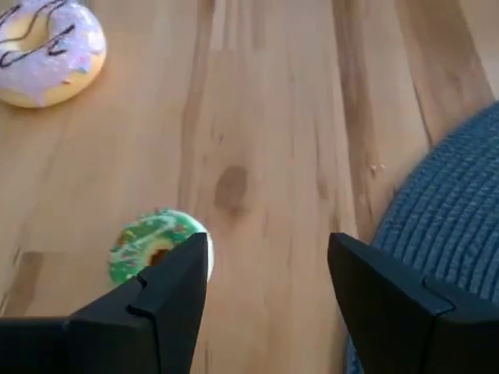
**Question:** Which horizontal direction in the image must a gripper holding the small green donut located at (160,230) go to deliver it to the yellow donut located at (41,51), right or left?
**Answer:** left

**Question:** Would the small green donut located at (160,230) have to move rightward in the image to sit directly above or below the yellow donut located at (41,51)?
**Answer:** no

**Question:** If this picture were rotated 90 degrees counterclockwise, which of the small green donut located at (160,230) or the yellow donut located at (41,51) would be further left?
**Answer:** the yellow donut

